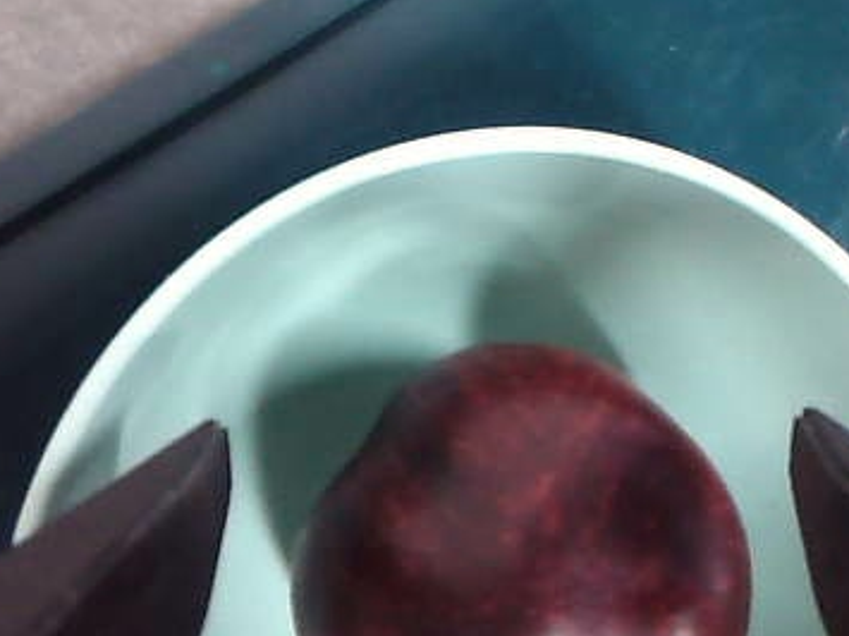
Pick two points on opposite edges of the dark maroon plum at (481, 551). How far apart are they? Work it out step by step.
True size ≈ 5.6 cm
Edge pixels: (302, 551), (749, 551)
Size in pixels = 749 - 302 = 447 px
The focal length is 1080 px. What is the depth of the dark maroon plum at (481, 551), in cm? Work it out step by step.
Distance from the camera = focal length * true size / size in pixels = 1080 * 5.6 / 447 = 13.5 cm
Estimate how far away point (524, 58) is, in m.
0.202
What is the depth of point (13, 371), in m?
0.175
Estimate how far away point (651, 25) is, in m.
0.209
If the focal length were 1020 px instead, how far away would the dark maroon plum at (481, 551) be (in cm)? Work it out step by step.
Distance from the camera = focal length * true size / size in pixels = 1020 * 5.6 / 447 = 12.8 cm
